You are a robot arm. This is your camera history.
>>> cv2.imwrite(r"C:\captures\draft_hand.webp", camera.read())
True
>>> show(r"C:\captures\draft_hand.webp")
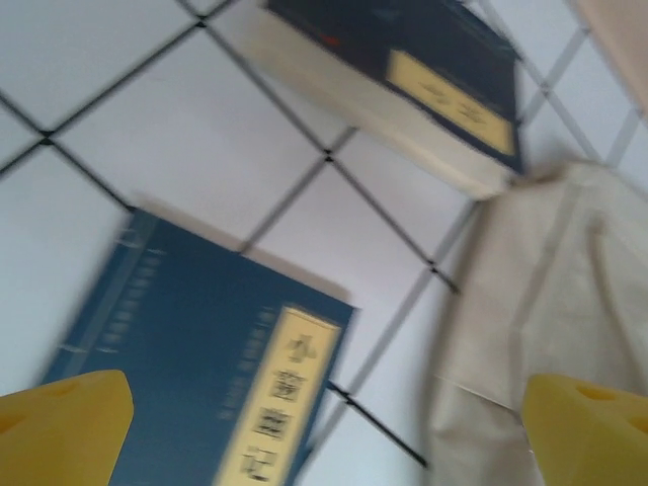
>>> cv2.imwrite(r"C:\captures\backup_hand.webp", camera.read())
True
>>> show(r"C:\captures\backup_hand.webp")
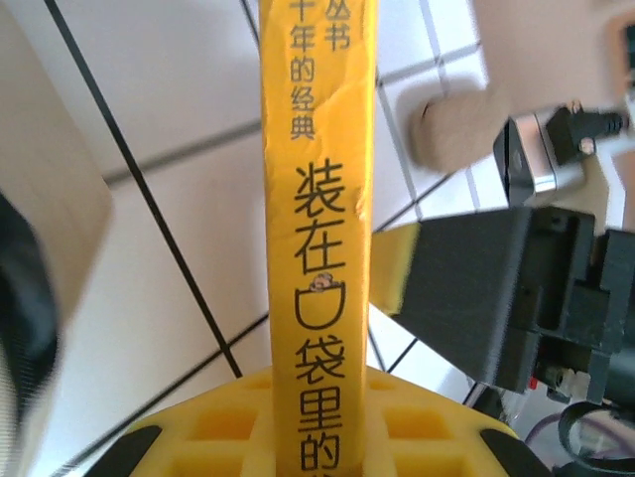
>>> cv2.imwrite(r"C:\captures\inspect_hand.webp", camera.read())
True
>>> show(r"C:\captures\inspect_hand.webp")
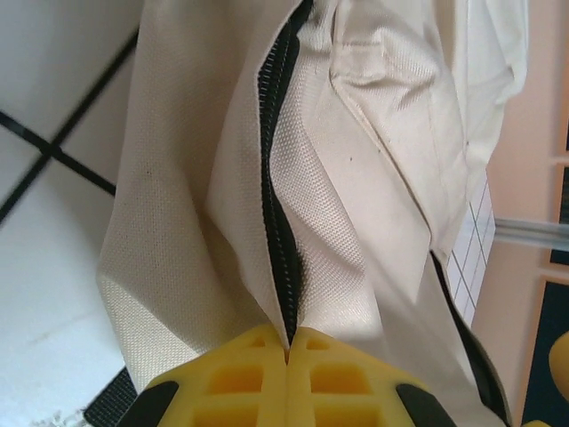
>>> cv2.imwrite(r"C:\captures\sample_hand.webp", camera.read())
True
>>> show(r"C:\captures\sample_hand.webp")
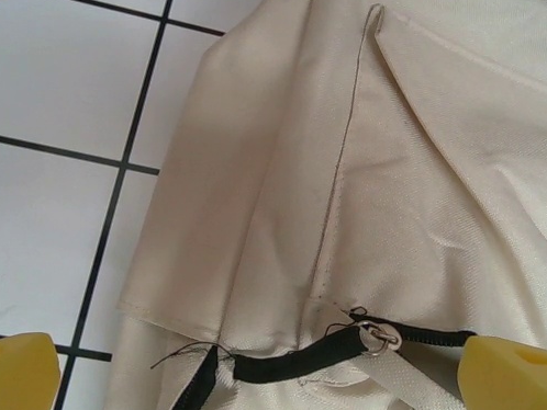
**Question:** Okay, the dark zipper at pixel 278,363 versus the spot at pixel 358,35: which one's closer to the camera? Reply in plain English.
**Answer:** The dark zipper at pixel 278,363 is closest.

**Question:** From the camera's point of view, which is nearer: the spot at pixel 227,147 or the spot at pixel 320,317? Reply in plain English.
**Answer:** The spot at pixel 320,317 is the nearer one.

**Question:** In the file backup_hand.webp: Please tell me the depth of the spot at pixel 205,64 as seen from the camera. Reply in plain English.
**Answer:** That's 20.7 cm.

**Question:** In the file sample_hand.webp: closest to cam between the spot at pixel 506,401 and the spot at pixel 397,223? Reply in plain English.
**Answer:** That's the spot at pixel 506,401.

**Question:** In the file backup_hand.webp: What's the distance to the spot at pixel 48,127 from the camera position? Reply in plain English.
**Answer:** Depth: 15.7 cm.

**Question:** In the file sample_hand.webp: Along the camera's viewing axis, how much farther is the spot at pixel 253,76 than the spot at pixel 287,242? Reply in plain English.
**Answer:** It's 3.1 cm deeper.

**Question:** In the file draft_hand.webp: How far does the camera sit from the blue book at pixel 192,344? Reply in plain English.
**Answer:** Close to 18.5 cm.

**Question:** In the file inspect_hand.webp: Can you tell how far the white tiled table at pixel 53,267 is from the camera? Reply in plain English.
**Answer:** 12.5 cm from the camera.

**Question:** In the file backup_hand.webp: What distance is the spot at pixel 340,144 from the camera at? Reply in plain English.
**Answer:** Maybe 4.8 cm.

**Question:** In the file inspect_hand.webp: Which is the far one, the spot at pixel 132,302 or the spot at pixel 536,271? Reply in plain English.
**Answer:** The spot at pixel 536,271 is the more distant one.

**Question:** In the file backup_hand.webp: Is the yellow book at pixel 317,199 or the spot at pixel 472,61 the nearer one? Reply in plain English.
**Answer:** The yellow book at pixel 317,199 is in front.

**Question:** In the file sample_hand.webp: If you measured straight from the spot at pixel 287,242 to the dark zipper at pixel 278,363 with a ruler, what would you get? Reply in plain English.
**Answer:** Approximately 4.4 cm.

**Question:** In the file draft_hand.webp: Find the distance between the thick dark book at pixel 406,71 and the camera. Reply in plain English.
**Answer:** Its depth is about 23.4 cm.

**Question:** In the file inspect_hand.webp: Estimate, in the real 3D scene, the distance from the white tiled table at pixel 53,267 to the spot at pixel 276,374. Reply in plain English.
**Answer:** roughly 10.0 cm

